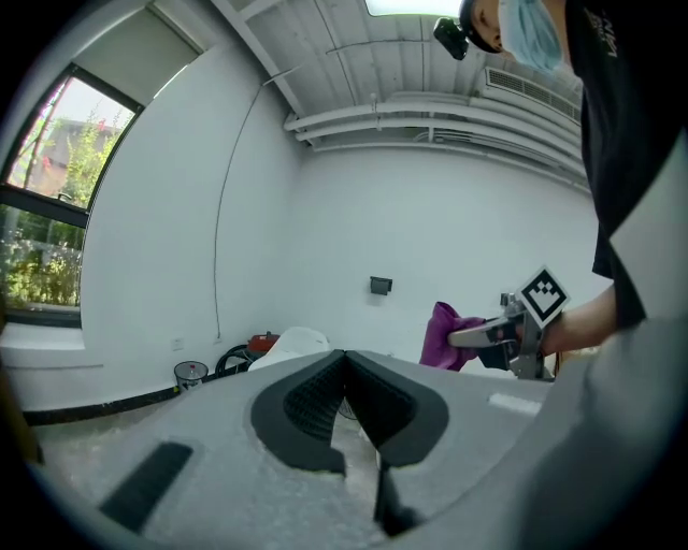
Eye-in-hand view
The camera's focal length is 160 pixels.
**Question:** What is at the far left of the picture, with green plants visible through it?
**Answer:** A window

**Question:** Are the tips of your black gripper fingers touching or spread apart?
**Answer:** The tips look closed together.

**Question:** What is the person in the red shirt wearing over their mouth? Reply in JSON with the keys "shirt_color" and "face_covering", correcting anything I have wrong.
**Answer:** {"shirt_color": "black", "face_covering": "light blue face mask"}

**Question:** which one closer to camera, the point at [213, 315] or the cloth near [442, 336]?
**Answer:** cloth near [442, 336]

